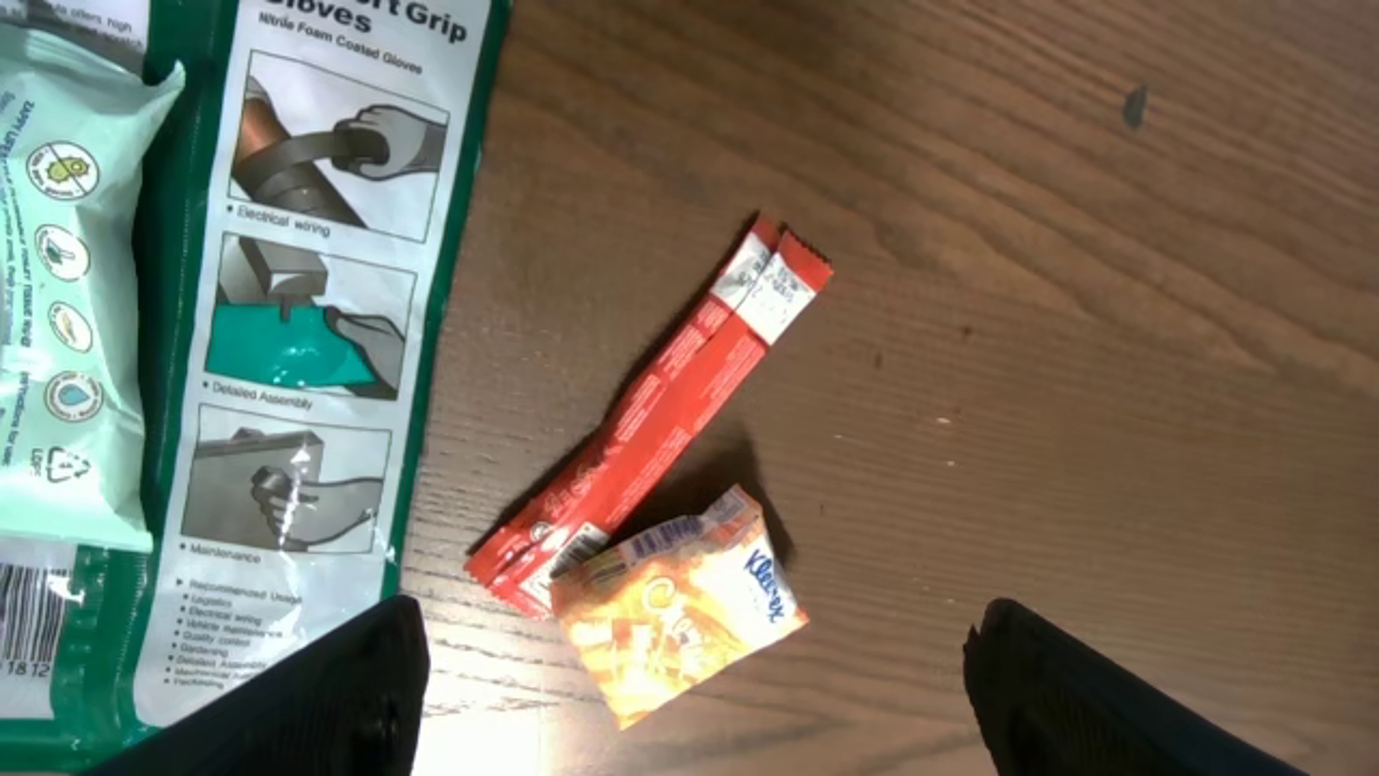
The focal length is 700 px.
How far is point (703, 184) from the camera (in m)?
0.231
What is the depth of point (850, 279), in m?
0.250
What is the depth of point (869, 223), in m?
0.248
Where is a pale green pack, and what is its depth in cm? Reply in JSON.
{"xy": [82, 115], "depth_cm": 15.5}
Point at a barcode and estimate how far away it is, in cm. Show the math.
Pixel: (31, 602)
Opposite edges: (34, 570), (34, 660)
Apparent span = 660 - 570 = 90 px
Real span ≈ 2.6 cm
Distance from the camera = focal length × real span / apparent span = 700 × 2.6 / 90 = 20.2 cm
